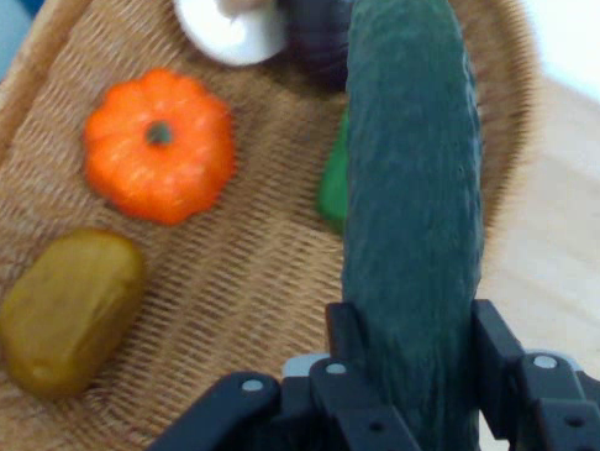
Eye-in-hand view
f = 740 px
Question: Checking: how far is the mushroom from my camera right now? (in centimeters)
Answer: 41.8 centimeters

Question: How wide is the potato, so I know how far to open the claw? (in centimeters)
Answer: 6.2 centimeters

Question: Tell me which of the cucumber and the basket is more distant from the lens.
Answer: The basket

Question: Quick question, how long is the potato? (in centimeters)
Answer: 9.1 centimeters

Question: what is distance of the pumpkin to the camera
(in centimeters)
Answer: 38.7 centimeters

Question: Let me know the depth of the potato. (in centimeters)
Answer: 38.0 centimeters

